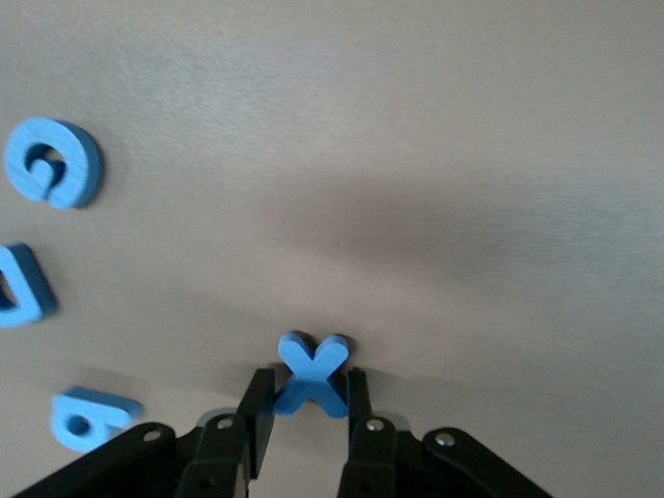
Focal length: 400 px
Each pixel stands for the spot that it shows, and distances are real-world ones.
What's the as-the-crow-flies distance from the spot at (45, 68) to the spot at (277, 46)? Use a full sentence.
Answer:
In the real scene, the spot at (45, 68) and the spot at (277, 46) are separated by 8.6 cm, point to point.
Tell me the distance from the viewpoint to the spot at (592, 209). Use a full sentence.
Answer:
In this image, the depth of the spot at (592, 209) is roughly 14.0 cm.
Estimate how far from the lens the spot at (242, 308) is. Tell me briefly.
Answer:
The spot at (242, 308) is at a depth of 15.8 cm.
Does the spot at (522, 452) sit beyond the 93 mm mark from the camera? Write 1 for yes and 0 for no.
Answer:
1
